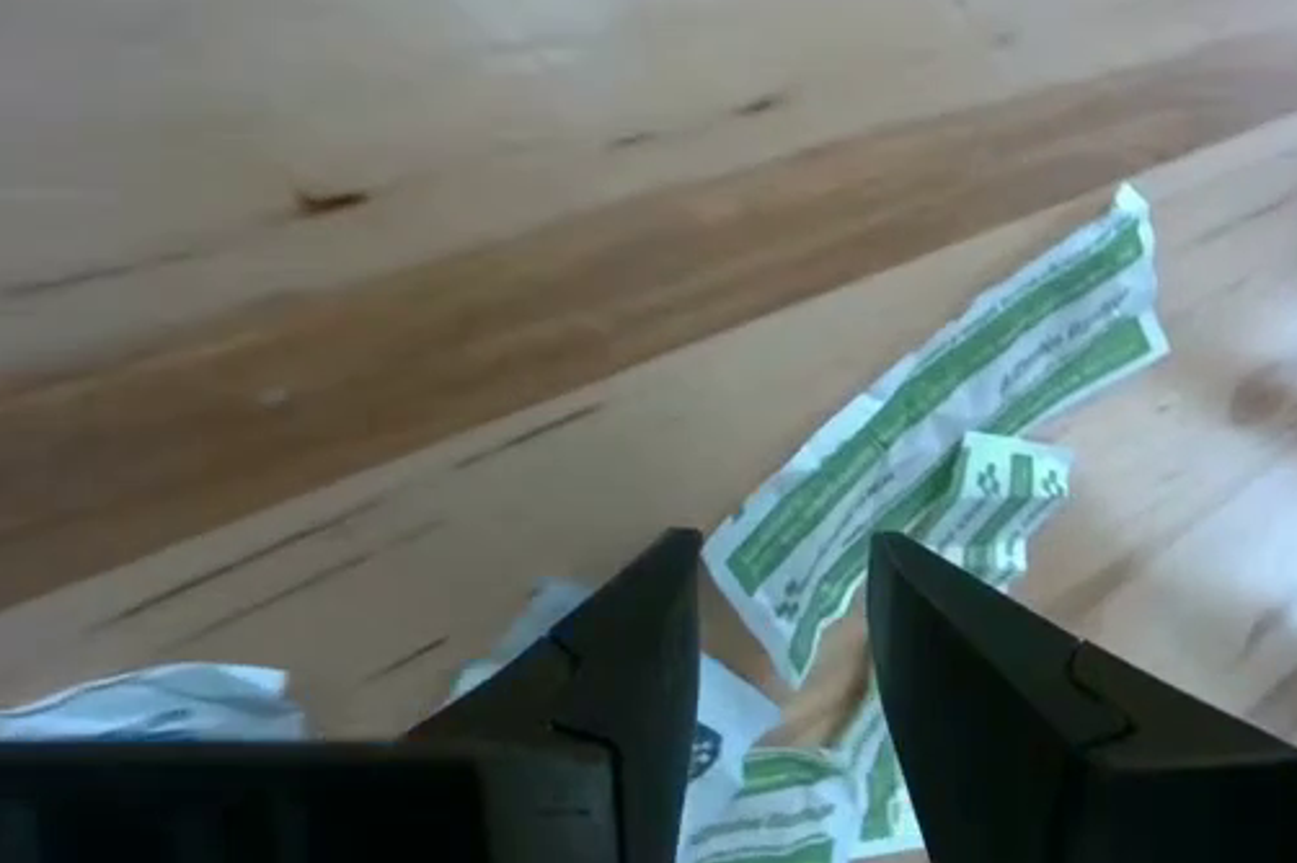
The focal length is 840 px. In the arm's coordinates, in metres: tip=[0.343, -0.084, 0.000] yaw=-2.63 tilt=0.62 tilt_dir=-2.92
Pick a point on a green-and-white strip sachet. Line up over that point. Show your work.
Green-and-white strip sachet: at (957, 422)
Where the gripper would land: (776, 570)
Gap right in the picture ≈ 0.034 m
Gap up in the picture ≈ 0.011 m
Picture right, in the arm's axes = (cos(yaw), sin(yaw)) = (cos(-2.63), sin(-2.63)) = (-0.872, -0.490)
Picture up, in the arm's axes = (-sin(yaw), cos(yaw)) = (0.490, -0.872)
Move = gap right × picture right + gap up × picture up = 0.034 × (-0.872, -0.490) + 0.011 × (0.490, -0.872) = (-0.024, -0.026) m
Target = tip + move = (0.343, -0.084) + (-0.024, -0.026) = (0.319, -0.110) m
Distance to move = √((-0.024)² + (-0.026)²) = 0.035 m
Lined up already (within 0.02 m)? 0.035 ≥ 0.02, so no
